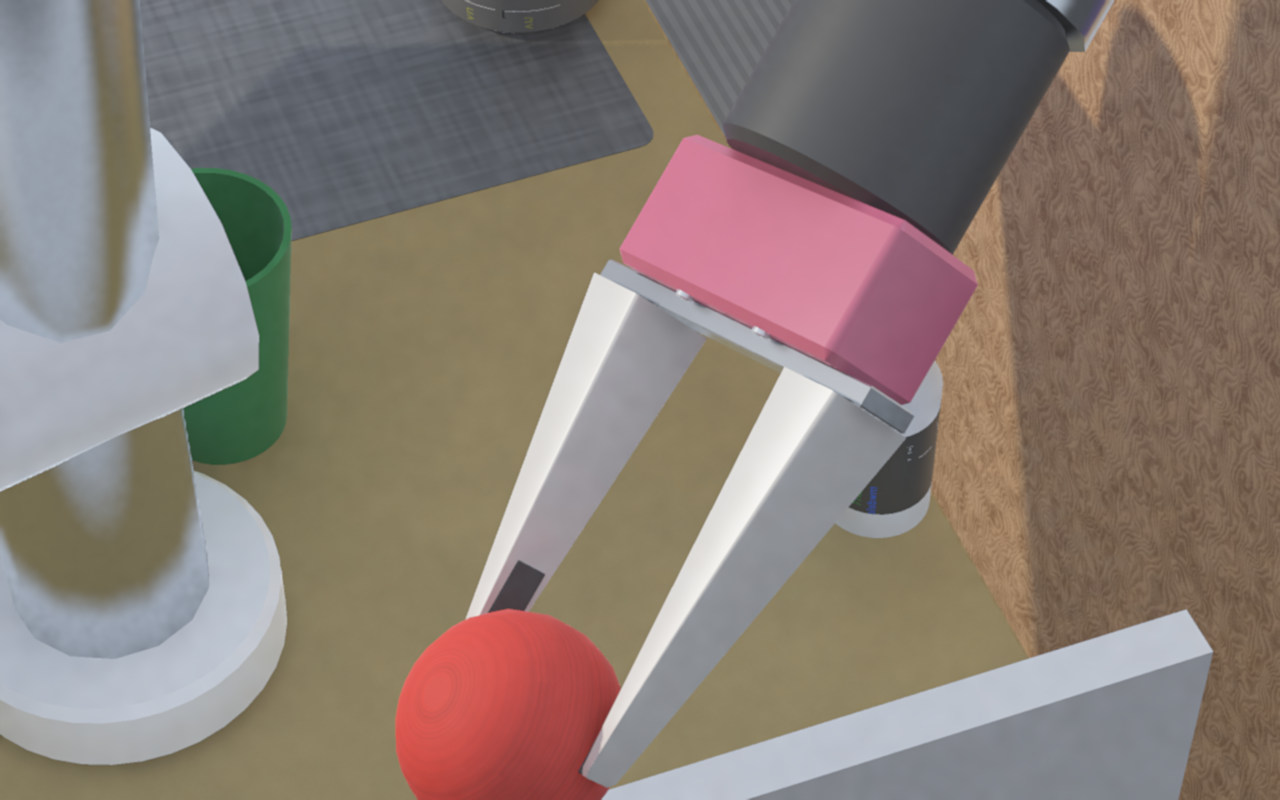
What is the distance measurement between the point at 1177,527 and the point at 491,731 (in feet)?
3.20

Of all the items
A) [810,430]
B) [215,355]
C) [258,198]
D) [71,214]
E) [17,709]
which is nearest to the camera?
[810,430]

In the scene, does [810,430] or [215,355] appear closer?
[810,430]

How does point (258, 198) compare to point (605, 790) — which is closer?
point (605, 790)

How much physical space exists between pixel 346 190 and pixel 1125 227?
18.83 inches

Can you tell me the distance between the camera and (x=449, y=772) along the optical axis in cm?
75.9

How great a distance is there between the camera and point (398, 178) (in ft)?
4.51

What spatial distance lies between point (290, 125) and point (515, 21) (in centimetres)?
12.1

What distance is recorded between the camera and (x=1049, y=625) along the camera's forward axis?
190.5cm

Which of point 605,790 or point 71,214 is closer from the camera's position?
point 605,790

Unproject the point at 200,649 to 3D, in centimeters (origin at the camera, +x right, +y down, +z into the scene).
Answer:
(-17.0, 9.6, 114.7)

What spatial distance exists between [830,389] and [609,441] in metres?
0.09

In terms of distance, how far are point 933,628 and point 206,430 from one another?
31.2 centimetres

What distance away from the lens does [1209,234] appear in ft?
5.02

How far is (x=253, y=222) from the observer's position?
1.23 metres

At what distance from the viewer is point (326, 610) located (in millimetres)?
1204

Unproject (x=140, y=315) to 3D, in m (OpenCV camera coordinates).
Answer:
(-0.171, -0.029, 1.019)

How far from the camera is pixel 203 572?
115.7cm

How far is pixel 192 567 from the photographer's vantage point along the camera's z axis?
114.3 centimetres

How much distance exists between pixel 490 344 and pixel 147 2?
0.950 feet

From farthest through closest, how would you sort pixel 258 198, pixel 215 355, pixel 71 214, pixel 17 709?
pixel 258 198 → pixel 17 709 → pixel 215 355 → pixel 71 214

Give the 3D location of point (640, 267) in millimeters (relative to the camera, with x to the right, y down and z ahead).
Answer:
(0, -36, 808)

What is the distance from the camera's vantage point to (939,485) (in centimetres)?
203.5
